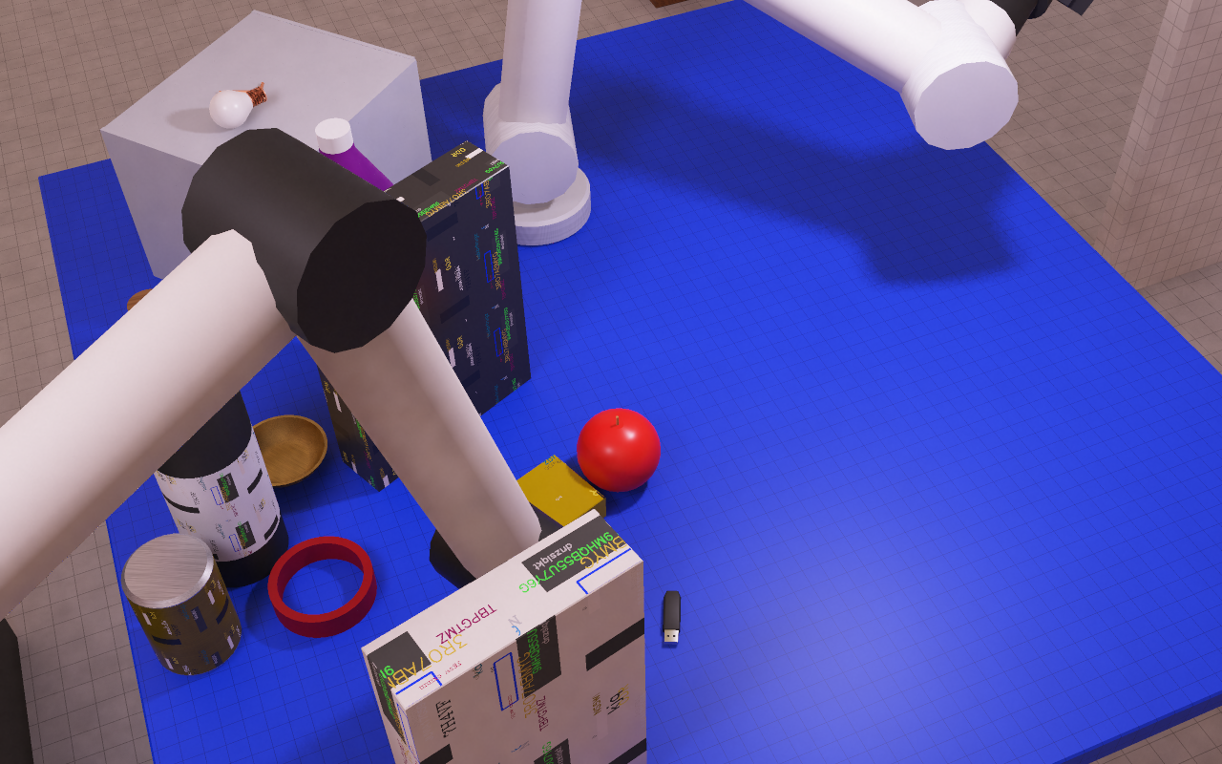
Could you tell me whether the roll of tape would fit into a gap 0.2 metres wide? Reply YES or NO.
YES
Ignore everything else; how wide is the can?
The can measures 0.07 metres across.
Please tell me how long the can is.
Along its longest axis, the can measures 0.12 metres.
